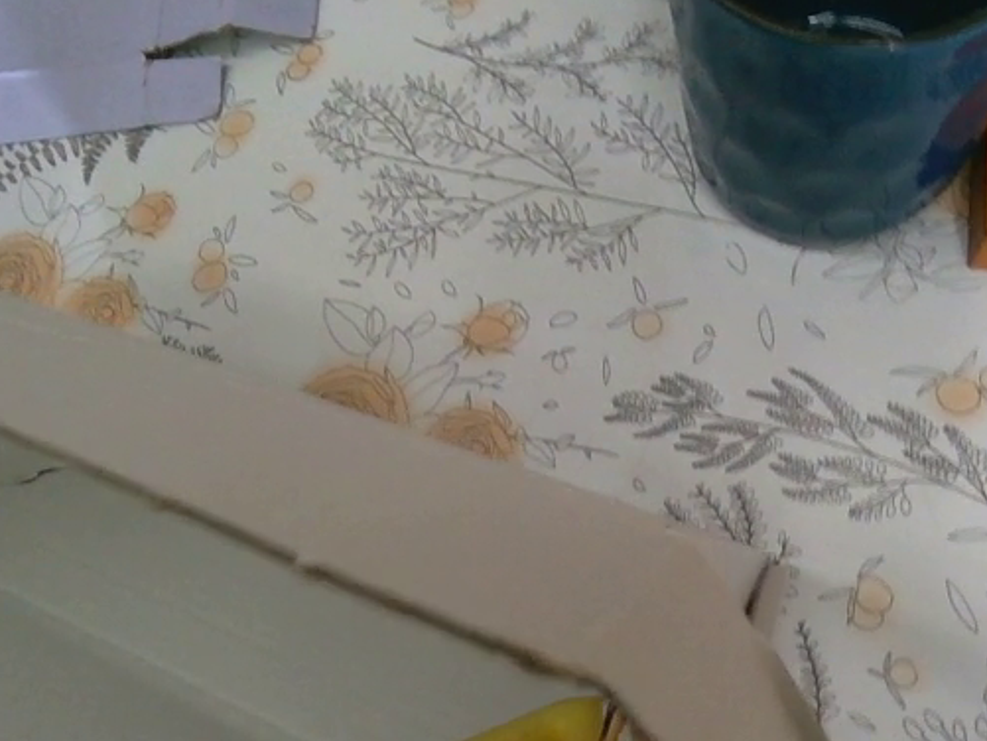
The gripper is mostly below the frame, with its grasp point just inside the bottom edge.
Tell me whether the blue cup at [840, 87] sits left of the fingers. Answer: no
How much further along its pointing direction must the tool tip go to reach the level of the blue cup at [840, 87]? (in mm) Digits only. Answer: 103
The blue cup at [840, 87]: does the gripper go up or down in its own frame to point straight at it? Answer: up
